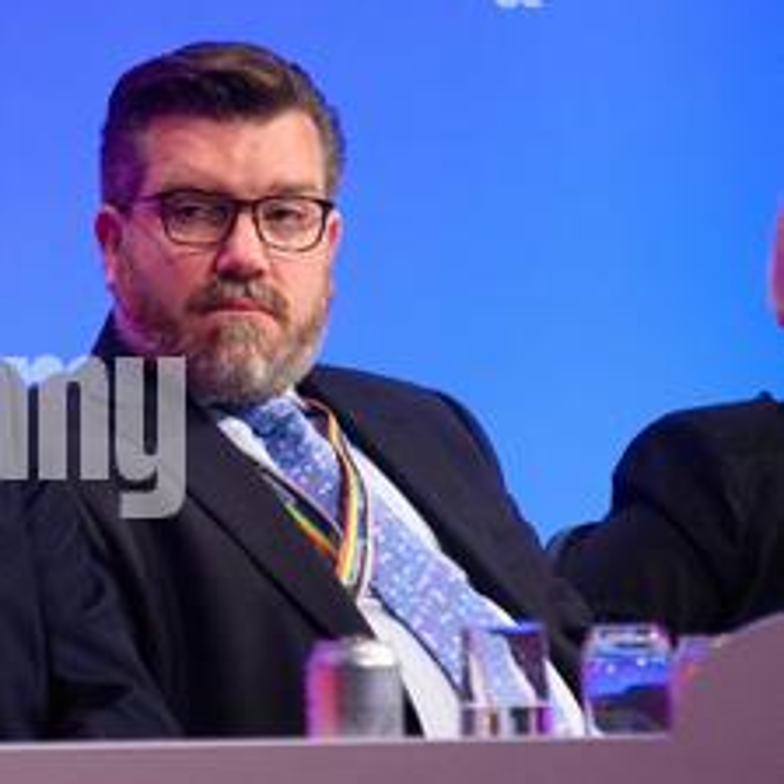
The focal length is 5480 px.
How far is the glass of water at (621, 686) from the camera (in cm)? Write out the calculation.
Edge pixels: (627, 623), (627, 734)
Real size ≈ 9.3 cm
Apparent size = 734 − 623 = 111 px
Distance from the camera = focal length × real size / apparent size = 5480 × 9.3 / 111 = 459.1 cm
